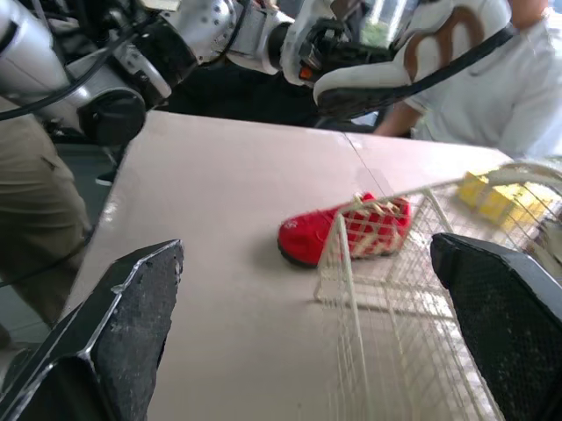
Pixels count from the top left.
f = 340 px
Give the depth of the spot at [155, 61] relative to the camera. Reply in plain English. The camera is separated from the spot at [155, 61] by 310 mm.
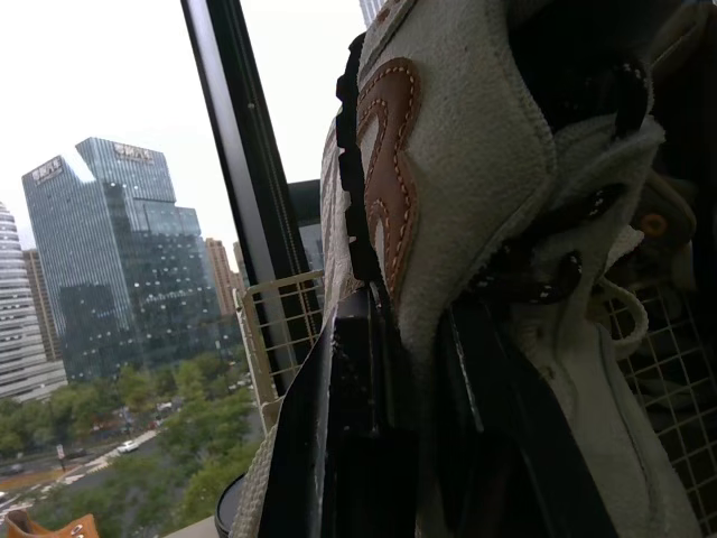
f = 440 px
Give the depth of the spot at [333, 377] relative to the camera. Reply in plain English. The camera is separated from the spot at [333, 377] by 64 mm.
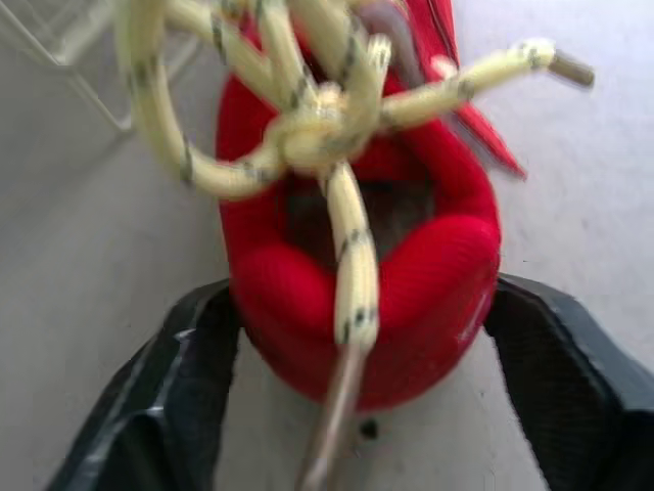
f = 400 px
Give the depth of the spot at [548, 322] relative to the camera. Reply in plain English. The camera is separated from the spot at [548, 322] by 72 mm.
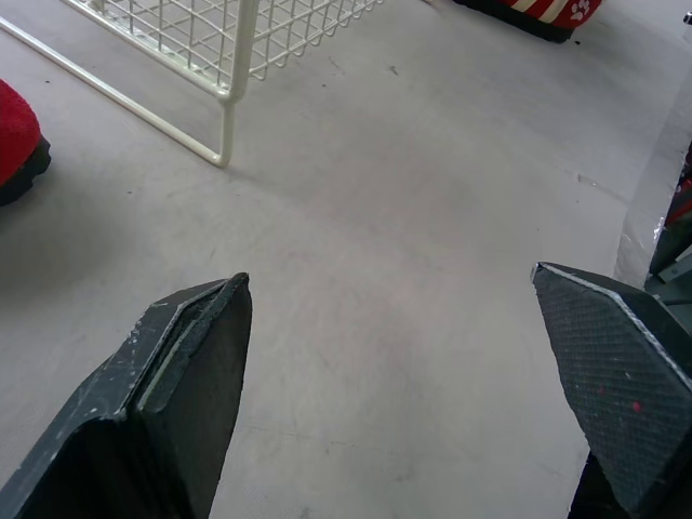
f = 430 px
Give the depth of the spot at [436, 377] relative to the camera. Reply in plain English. The camera is separated from the spot at [436, 377] by 139 mm.
